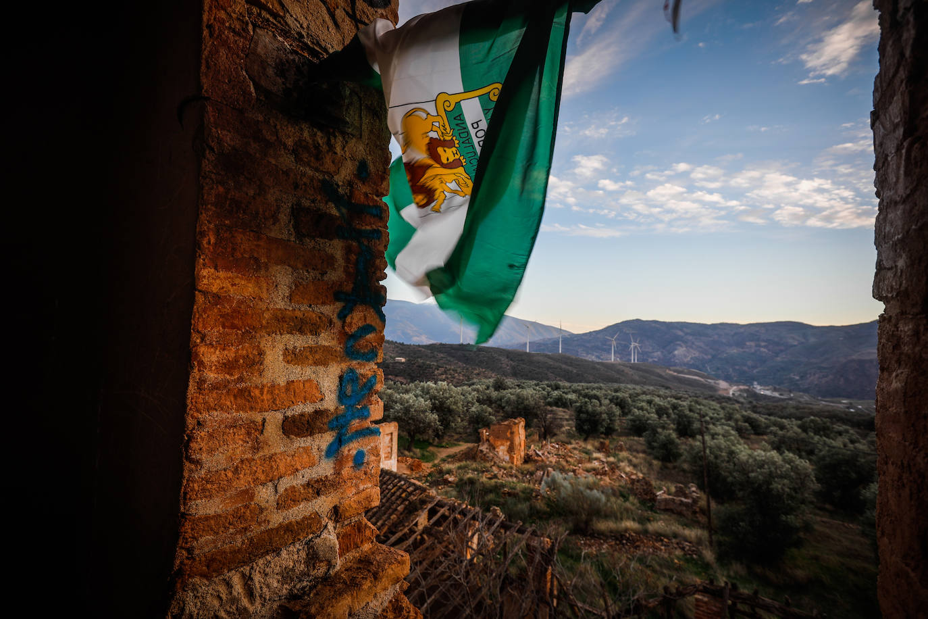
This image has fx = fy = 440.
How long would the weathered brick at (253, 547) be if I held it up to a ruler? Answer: 27.0 cm.
